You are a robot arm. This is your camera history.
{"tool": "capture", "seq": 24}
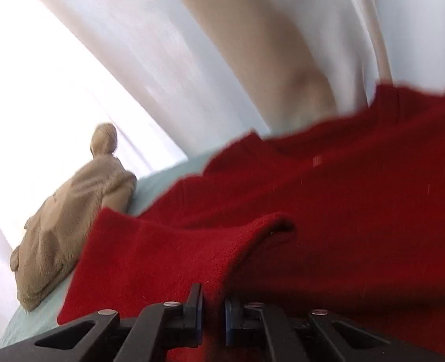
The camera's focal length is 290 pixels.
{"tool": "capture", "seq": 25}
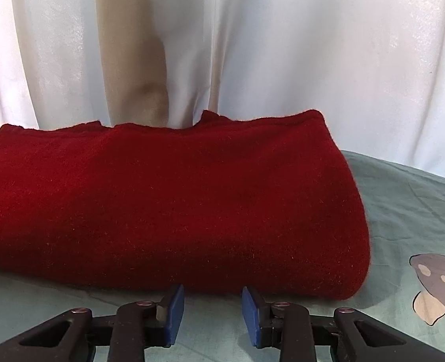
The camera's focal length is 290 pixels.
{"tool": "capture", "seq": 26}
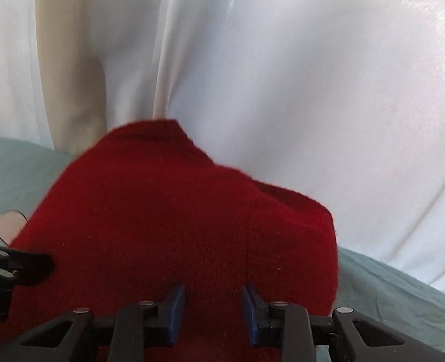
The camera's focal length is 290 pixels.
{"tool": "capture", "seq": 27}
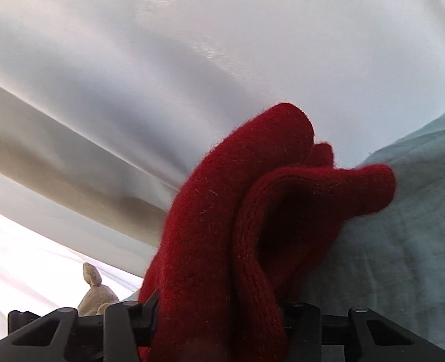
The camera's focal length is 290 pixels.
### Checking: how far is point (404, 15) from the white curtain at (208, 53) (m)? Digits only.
0.149

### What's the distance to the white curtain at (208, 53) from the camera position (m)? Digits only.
0.215

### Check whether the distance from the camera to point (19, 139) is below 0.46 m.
Yep.

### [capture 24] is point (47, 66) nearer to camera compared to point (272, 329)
Nope.

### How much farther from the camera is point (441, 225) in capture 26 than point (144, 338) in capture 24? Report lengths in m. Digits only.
0.184

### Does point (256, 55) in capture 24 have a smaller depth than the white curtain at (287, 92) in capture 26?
Nope.

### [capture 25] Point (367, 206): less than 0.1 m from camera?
Nope.

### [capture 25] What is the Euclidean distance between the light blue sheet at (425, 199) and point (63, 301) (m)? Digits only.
0.417

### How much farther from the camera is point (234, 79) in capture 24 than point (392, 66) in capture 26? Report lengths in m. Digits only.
0.195

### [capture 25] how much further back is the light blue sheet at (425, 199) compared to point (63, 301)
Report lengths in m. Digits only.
0.129

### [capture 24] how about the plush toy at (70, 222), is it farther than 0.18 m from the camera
Yep.

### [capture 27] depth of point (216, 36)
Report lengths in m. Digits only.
0.204

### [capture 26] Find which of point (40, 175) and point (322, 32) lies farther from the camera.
point (40, 175)

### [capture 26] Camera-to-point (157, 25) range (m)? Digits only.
0.235

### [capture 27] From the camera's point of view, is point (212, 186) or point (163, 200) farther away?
point (163, 200)

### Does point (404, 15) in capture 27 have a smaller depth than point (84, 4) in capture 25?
Yep.

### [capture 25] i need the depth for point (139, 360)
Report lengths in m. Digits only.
0.057

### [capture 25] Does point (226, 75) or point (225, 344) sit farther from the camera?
point (226, 75)

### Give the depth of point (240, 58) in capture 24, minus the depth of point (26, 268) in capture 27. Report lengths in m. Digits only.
-0.300

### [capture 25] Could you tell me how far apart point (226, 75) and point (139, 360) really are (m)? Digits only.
0.379

